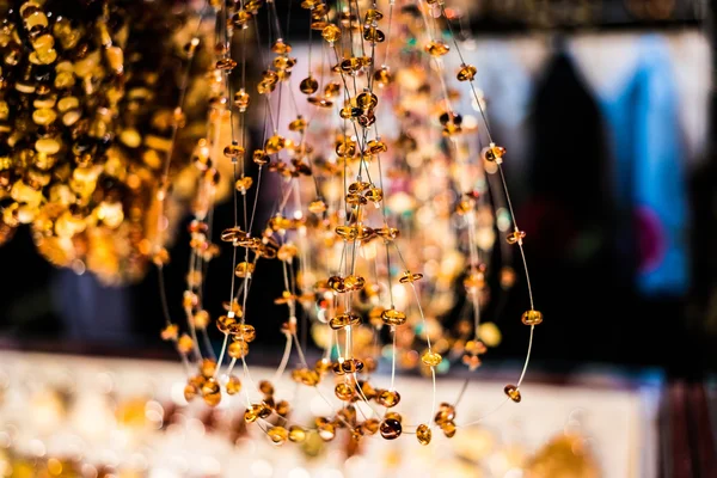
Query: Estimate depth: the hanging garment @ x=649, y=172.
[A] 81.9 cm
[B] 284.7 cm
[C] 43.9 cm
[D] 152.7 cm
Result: B
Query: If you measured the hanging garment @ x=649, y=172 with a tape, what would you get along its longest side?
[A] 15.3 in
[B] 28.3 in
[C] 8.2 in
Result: B
